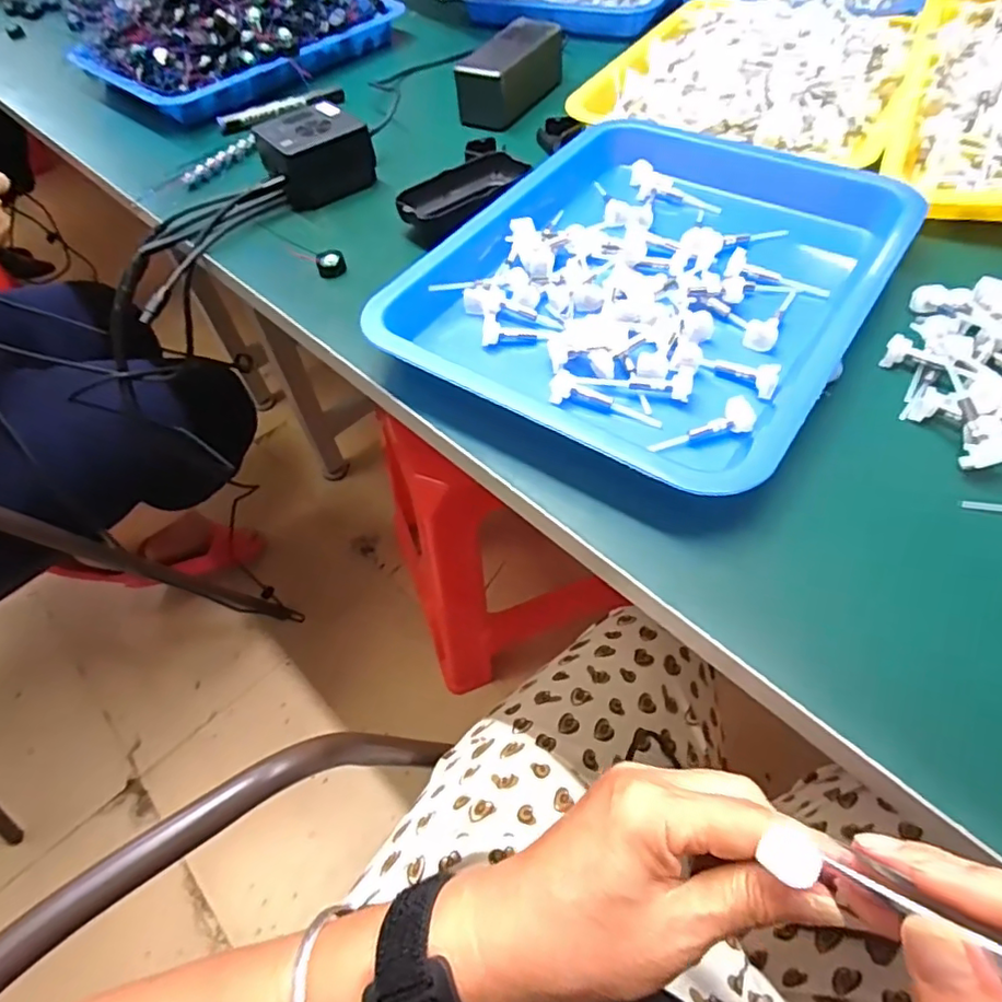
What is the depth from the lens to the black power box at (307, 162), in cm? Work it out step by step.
Edge pixels: (267, 172), (370, 133)
Physical size parallel to the image plane ≈ 9.2 cm
Apparent size = √((370 − 267)² + (172 − 133)²) = 110 px
Focal length ≈ 620 px
Distance = focal length × physical size / apparent size = 620 × 9.2 / 110 = 51.9 cm
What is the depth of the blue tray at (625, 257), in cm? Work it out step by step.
Edge pixels: (381, 288), (775, 473)
Physical size parallel to the image plane ≈ 29.3 cm
Apparent size = √((775 − 381)² + (473 − 288)²) = 435 px
Distance = focal length × physical size / apparent size = 620 × 29.3 / 435 = 41.8 cm
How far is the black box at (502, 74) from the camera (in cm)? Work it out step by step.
Edge pixels: (458, 114), (563, 33)
Physical size parallel to the image plane ≈ 12.6 cm
Apparent size = √((563 − 458)² + (114 − 33)²) = 133 px
Distance = focal length × physical size / apparent size = 620 × 12.6 / 133 = 58.7 cm
